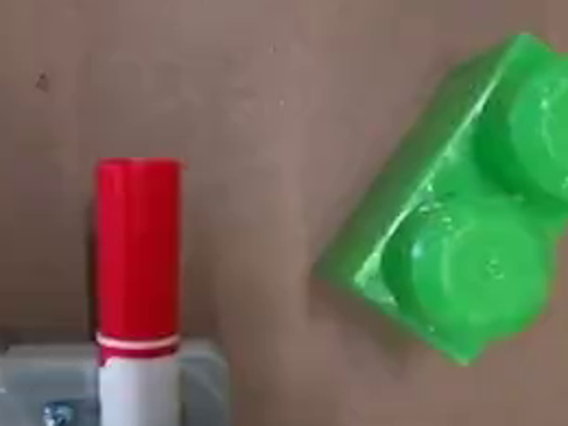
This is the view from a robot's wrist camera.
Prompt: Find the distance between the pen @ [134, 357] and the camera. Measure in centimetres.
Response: Around 12.7 centimetres.

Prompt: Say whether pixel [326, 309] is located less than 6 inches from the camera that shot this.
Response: No

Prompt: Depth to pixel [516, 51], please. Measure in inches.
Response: Estimated at 6.9 inches.

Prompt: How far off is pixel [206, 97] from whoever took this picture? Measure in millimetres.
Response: 201 millimetres, roughly.

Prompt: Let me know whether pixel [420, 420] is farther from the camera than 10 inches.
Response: No

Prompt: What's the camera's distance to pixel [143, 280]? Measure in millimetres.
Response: I'd say 126 millimetres.

